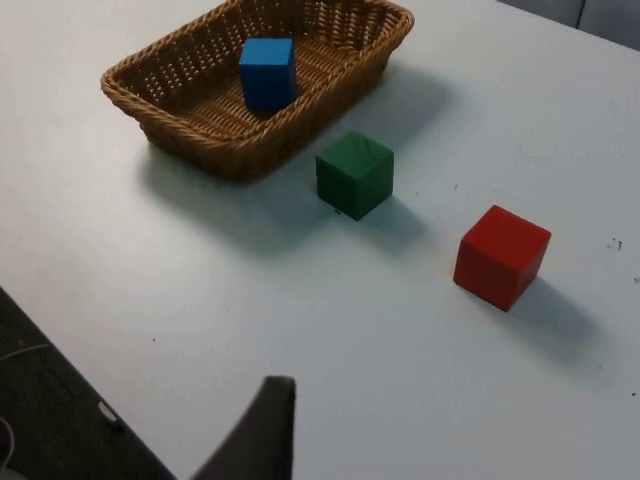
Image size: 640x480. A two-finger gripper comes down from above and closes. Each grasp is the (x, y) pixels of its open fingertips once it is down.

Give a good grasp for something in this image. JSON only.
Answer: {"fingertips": [[309, 168], [383, 206]]}

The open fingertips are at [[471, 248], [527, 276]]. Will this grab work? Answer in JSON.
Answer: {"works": false, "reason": "too_narrow"}

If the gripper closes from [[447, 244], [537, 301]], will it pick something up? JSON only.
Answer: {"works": true}

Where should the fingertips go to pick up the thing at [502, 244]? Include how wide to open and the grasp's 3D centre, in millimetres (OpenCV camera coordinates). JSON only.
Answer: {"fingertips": [[449, 239], [552, 287]], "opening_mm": 86, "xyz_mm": [142, 4, 482]}

